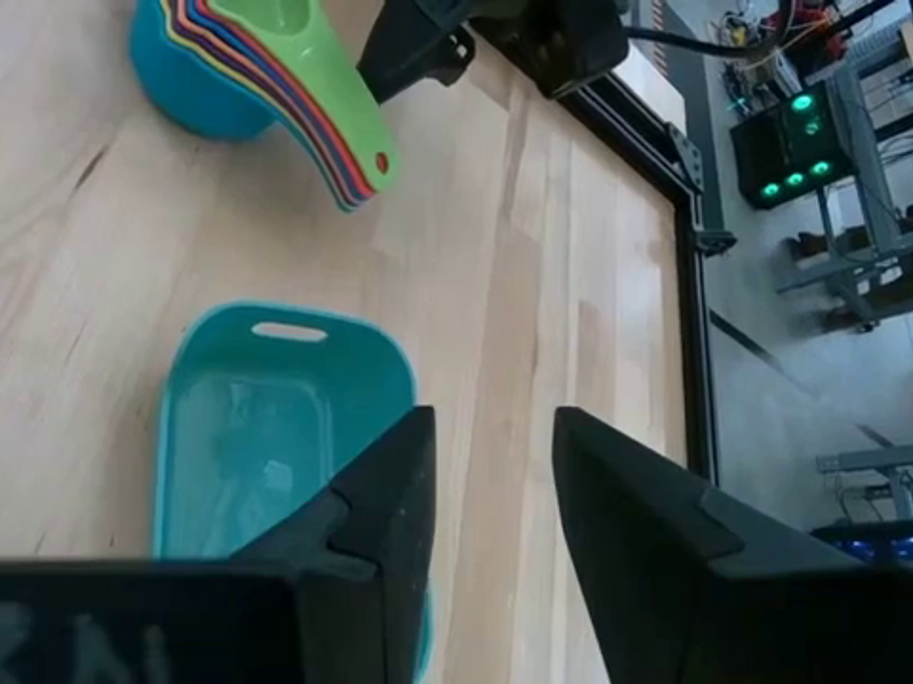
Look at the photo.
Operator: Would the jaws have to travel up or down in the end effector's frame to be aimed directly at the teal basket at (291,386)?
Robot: In gripper coordinates, the vertical direction toward the teal basket at (291,386) is down.
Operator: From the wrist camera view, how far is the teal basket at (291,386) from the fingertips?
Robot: Measured at the fingertips, my distance to the teal basket at (291,386) is 8.3 inches.
